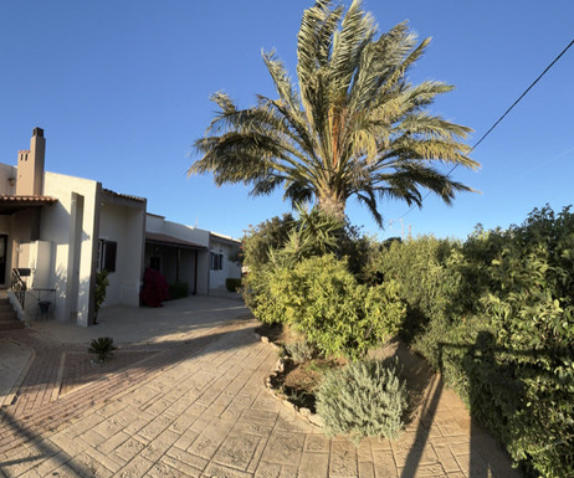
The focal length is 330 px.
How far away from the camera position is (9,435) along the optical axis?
3.63 metres

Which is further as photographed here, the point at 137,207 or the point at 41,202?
the point at 137,207

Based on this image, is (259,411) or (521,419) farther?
(259,411)

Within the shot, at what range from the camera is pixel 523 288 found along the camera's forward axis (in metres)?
2.78

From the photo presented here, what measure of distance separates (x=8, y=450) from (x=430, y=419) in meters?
4.86

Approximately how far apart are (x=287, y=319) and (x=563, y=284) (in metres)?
3.39

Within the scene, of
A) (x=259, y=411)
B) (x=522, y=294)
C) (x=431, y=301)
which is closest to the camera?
(x=522, y=294)

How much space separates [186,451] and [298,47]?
8.47 metres

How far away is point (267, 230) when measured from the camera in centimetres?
1018

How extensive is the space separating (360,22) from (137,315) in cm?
1117

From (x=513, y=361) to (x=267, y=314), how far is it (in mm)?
4416

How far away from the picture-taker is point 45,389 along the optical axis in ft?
16.1

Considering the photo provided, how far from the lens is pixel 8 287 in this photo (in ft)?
42.4

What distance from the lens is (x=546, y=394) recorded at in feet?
8.18

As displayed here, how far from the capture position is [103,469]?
3044 millimetres

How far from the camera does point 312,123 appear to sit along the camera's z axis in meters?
8.90

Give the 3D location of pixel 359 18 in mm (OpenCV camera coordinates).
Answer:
(1580, -4877, 7616)

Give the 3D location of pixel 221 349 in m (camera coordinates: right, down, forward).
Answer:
(-1.48, 2.49, 7.07)

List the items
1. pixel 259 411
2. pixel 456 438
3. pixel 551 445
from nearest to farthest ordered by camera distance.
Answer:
1. pixel 551 445
2. pixel 456 438
3. pixel 259 411

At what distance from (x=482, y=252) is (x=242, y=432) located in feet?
11.8

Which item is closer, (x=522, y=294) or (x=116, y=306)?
(x=522, y=294)

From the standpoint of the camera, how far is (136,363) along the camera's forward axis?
6215 mm

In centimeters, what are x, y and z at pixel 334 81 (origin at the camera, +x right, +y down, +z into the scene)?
(109, -368, 795)
